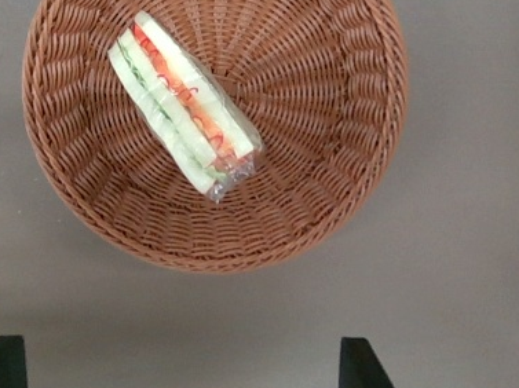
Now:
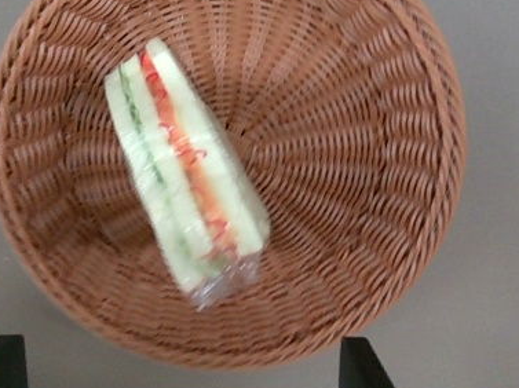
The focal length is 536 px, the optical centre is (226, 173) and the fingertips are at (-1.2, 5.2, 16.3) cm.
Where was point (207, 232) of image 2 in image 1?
[209, 145]
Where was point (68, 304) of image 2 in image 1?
[117, 240]
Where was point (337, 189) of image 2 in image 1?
[313, 104]
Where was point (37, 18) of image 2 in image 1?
[47, 14]
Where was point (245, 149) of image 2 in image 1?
[231, 86]
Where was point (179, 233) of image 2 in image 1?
[189, 151]
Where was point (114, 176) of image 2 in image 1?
[132, 132]
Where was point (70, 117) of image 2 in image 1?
[87, 91]
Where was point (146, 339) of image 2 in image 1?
[185, 256]
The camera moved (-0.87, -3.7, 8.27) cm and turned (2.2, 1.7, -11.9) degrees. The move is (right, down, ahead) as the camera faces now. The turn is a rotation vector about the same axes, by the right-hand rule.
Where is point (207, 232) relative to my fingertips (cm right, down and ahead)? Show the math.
Match in image 1: (209, 145)
Lens distortion: small
Corrected for the turn = (209, 145) rotated by (-2.2, -1.7, 11.9) degrees = (197, 161)
Parallax in y = 161 - 232 = -71 px
Pixels from centre = 161 - 173 = -12 px
Depth = (focal length * move down - pixels from centre * move ahead) / parallax = (536 * (-3.7) - (-12) * 8.27) / (-71) = (-1983.2 - (-99.24)) / (-71) = -1883.96 / (-71) = 26.5 cm
Right of the camera = (x - centre x) * depth / focal length = (207 - 226) * 26.5 / 536 = -0.9 cm
Down from the camera = (y - centre y) * depth / focal length = (232 - 173) * 26.5 / 536 = 2.9 cm
Offset = (right, down, depth) - fingertips = (-0.9, 2.9, 26.5) - (-1.2, 5.2, 16.3) = (0.3, -2.3, 10.2) cm
Between the fingers? no
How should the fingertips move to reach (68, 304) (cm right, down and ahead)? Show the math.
Match in image 1: (117, 240)
Lens distortion: small
Corrected for the turn = (117, 240) rotated by (-2.2, -1.7, 11.9) degrees = (86, 235)
Parallax in y = 235 - 304 = -69 px
Pixels from centre = 235 - 173 = 62 px
Depth = (focal length * move down - pixels from centre * move ahead) / parallax = (536 * (-3.7) - 62 * 8.27) / (-69) = (-1983.2 - 512.74) / (-69) = -2495.94 / (-69) = 36.2 cm
Right of the camera = (x - centre x) * depth / focal length = (68 - 226) * 36.2 / 536 = -10.7 cm
Down from the camera = (y - centre y) * depth / focal length = (304 - 173) * 36.2 / 536 = 8.8 cm
Offset = (right, down, depth) - fingertips = (-10.7, 8.8, 36.2) - (-1.2, 5.2, 16.3) = (-9.5, 3.6, 19.9) cm
Between the fingers? no
